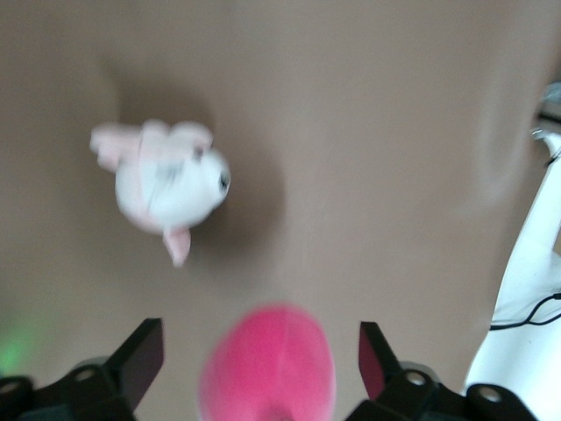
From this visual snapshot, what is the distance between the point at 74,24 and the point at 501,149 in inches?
23.41

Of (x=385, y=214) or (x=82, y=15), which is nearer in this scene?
(x=82, y=15)

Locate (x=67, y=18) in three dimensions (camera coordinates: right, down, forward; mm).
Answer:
(-244, -221, 381)

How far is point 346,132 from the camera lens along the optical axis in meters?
0.479

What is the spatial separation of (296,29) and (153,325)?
38.7 centimetres

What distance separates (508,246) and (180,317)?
0.606 meters

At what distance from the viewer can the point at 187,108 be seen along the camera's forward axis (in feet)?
1.448

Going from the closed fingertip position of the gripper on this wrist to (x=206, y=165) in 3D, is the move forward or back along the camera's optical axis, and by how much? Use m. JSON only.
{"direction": "forward", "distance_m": 0.201}

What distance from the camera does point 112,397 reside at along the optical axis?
3.48 inches

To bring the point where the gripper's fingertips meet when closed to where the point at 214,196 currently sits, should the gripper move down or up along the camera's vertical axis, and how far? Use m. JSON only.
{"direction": "up", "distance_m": 0.082}

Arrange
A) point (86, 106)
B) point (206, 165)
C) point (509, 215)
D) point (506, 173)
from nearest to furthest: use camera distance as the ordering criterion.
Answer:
point (206, 165), point (86, 106), point (506, 173), point (509, 215)

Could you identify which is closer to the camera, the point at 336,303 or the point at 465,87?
the point at 465,87

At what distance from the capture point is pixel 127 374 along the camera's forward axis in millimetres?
118

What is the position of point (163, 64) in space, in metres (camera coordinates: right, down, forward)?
(-0.147, -0.184, 0.414)

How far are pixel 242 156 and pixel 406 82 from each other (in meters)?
0.243

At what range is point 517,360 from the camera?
0.735 m

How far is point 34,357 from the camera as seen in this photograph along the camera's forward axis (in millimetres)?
629

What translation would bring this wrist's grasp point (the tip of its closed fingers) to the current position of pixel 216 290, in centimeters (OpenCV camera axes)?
(-10.4, 7.0, 42.4)

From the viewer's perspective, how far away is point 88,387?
9.9 centimetres

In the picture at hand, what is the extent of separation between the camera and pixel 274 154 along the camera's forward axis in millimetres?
484

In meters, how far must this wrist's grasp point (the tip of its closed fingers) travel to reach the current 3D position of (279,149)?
0.352

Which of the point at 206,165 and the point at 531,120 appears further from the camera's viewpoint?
the point at 531,120

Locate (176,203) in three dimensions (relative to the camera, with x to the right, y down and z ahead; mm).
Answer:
(-113, -12, 360)

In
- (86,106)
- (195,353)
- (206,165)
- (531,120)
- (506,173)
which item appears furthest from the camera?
(195,353)

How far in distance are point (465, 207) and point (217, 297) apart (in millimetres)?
446

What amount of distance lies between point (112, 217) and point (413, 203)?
0.465 meters

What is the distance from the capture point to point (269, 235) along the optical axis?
54.4 centimetres
